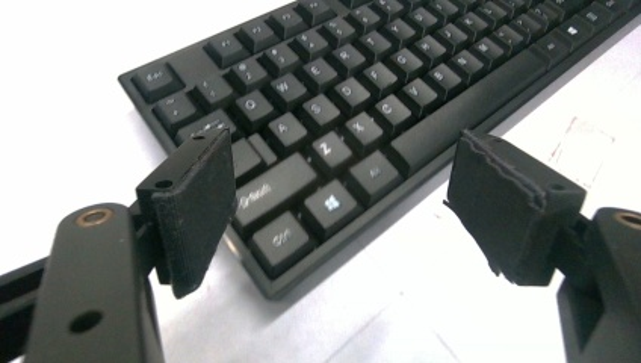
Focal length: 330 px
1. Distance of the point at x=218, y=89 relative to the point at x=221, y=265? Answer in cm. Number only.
7.8
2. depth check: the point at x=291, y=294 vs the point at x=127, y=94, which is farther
point at x=127, y=94
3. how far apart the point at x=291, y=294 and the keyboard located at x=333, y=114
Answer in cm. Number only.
8.0
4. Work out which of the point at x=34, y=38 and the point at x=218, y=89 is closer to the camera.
point at x=218, y=89
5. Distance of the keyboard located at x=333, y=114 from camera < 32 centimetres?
yes
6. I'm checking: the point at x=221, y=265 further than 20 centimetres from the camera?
no
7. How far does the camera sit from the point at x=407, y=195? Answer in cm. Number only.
14.1
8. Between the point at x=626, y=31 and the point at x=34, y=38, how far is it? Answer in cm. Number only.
37.8
